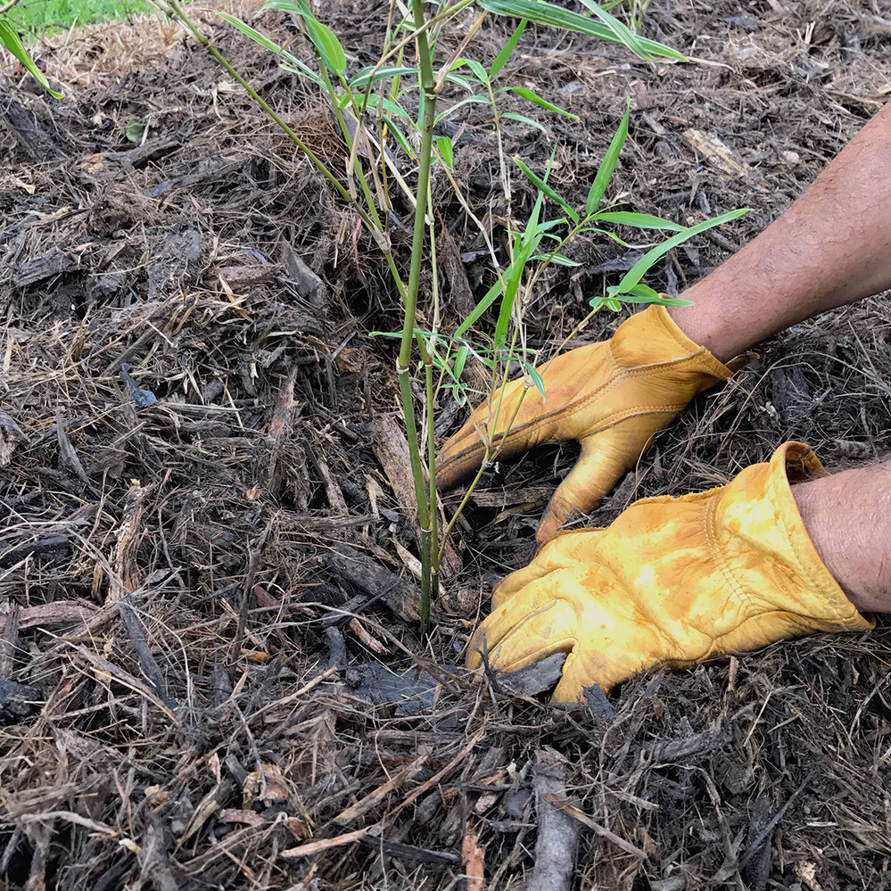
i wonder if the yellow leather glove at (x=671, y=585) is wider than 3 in Yep
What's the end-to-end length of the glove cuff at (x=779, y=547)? Around 4 in long.
